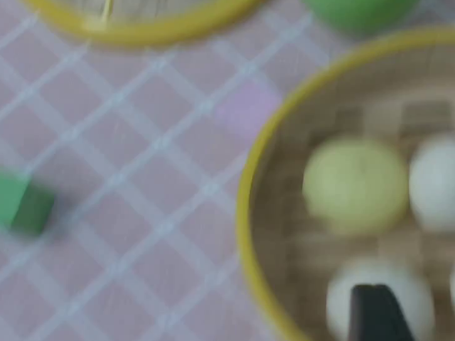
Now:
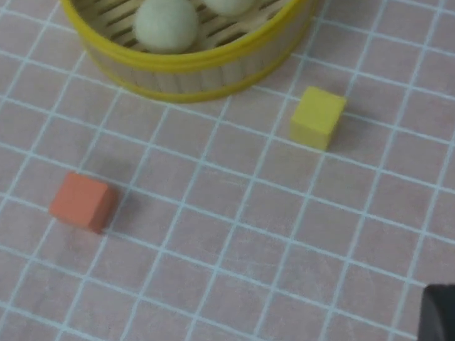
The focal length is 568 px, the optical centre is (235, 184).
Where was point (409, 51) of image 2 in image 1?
out of view
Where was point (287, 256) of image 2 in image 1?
out of view
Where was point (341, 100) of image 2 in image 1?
out of view
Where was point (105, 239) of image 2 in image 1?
out of view
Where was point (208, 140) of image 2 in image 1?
out of view
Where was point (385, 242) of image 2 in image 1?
out of view
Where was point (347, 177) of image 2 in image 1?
out of view
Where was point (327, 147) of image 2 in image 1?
out of view
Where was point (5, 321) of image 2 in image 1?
out of view
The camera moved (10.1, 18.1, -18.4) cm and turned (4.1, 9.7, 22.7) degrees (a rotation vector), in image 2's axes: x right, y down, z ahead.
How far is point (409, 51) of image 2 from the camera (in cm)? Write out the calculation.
Same point in image 1: out of view, so can't triangulate
Depth by eye ~ 49.3 cm
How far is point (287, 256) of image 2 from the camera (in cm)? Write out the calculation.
Same point in image 1: out of view, so can't triangulate
Depth by eye ~ 45.0 cm
